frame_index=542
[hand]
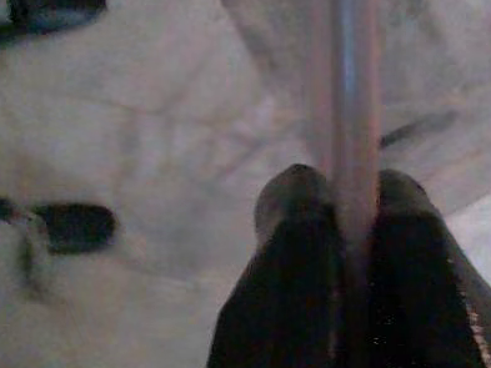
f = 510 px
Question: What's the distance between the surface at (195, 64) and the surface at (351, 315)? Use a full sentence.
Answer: The Euclidean distance from the surface at (195, 64) to the surface at (351, 315) measures 710 mm.

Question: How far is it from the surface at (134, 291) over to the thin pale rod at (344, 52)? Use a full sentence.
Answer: The real-world distance between the surface at (134, 291) and the thin pale rod at (344, 52) is approximately 700 mm.

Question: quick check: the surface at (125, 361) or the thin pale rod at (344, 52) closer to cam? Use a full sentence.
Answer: Comparing the surface at (125, 361) with the thin pale rod at (344, 52), the nearer to the camera is the thin pale rod at (344, 52).

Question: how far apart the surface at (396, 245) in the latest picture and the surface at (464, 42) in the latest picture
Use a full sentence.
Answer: From the surface at (396, 245) in the latest picture to the surface at (464, 42) in the latest picture it is 847 mm.

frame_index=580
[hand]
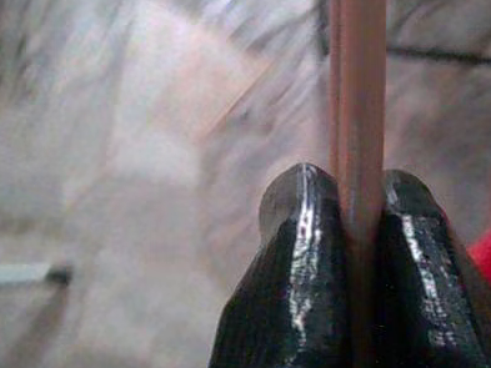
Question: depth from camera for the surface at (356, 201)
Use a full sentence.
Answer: In camera coordinates, the surface at (356, 201) has a depth of 74 mm.

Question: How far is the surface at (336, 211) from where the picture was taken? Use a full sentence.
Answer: The range from the camera to the surface at (336, 211) is 75 mm.

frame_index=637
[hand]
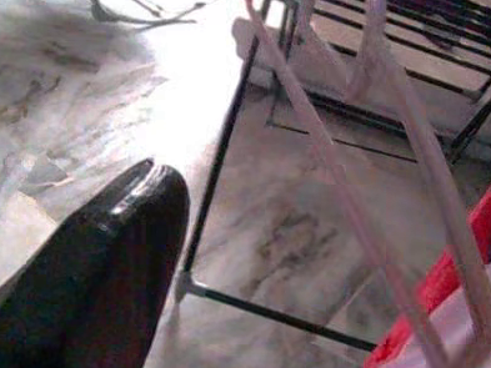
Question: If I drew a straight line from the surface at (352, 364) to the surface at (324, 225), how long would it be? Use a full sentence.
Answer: The segment joining the surface at (352, 364) and the surface at (324, 225) has a length of 344 mm.

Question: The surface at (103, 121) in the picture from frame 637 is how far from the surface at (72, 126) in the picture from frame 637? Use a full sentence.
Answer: Going straight from the surface at (72, 126) in the picture from frame 637 to the surface at (103, 121) in the picture from frame 637 covers 77 mm.

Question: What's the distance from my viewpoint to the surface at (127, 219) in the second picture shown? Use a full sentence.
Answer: The surface at (127, 219) in the second picture shown lies at roughly 835 mm from the camera.

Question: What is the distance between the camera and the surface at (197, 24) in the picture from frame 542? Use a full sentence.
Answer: From where the picture was taken, the surface at (197, 24) in the picture from frame 542 is about 750 mm away.

